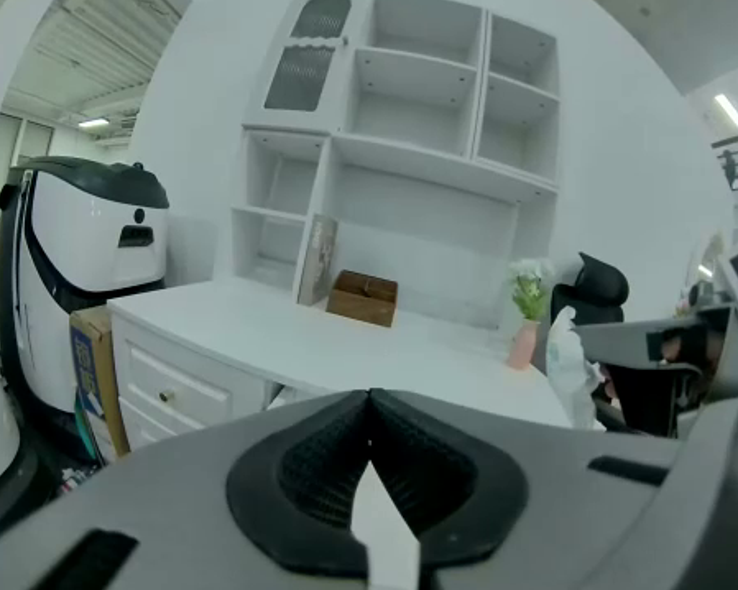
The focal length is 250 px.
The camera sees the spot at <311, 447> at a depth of 3 inches.
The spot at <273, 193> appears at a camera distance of 35 inches.
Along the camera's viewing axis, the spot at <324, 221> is 27 inches out.
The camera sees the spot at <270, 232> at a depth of 36 inches.
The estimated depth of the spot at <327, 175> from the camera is 27 inches.
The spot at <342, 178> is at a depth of 33 inches.
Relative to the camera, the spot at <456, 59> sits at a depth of 28 inches.
